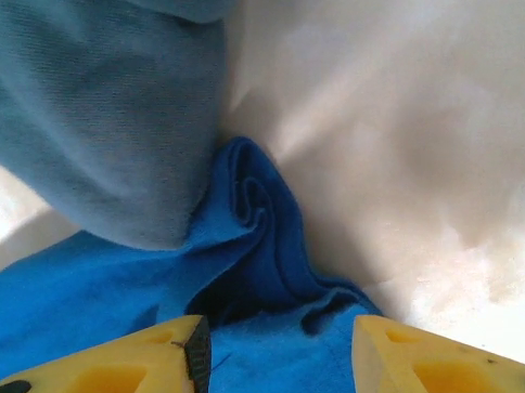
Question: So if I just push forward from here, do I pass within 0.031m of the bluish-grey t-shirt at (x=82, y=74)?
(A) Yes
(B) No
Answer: (B)

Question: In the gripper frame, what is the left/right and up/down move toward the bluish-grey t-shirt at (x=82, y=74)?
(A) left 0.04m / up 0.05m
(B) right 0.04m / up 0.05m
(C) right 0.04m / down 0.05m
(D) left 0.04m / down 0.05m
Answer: (A)

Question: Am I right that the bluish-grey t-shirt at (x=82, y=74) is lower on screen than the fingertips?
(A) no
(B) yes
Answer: (A)

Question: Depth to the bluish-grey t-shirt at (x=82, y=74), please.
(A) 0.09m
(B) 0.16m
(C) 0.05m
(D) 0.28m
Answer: (A)

